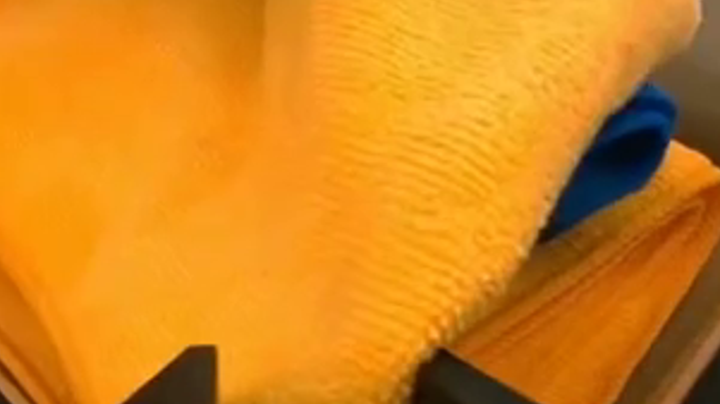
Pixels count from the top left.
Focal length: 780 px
Input: What's the range from the camera to pixel 584,311? No need to be exact.
Output: 178mm.
Input: please estimate depth for the folded orange towel at 17,123
No need to be exact.
Output: 175mm.
Input: Pixel 180,103: more than 330mm from the lens or not? (Y/N)
Output: N.
Input: How far back from the lens is pixel 565,84? No need to be exact.
Output: 121mm.
Input: the depth at pixel 422,84? No need to be exact.
Output: 120mm.
Input: Okay, pixel 436,94 versus pixel 120,132: which one's closer to the camera?
Output: Pixel 436,94.
